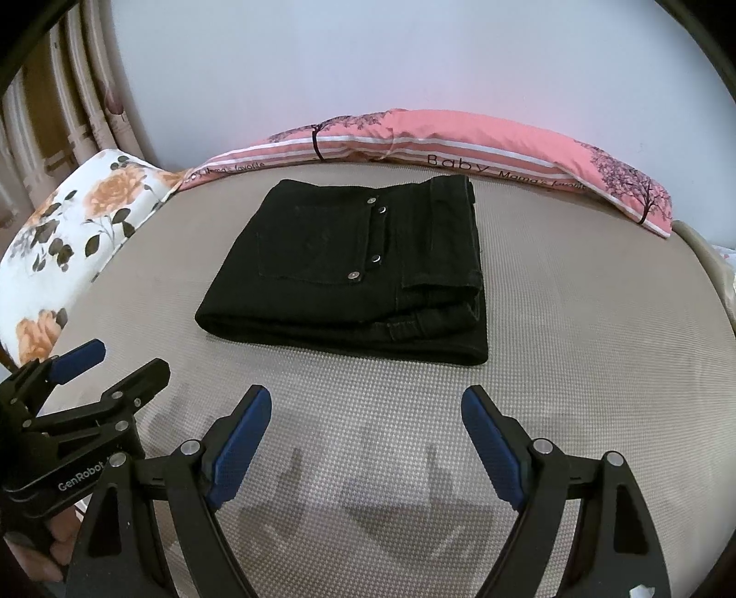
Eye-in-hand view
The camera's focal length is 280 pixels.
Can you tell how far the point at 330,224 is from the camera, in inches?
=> 11.1 in.
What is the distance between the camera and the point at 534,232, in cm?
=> 29.9 cm.
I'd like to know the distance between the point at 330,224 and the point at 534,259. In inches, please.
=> 8.8 in.
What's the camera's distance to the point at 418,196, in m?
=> 0.265 m.
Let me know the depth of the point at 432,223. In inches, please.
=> 9.5 in.
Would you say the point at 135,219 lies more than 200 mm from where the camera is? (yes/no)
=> Yes.
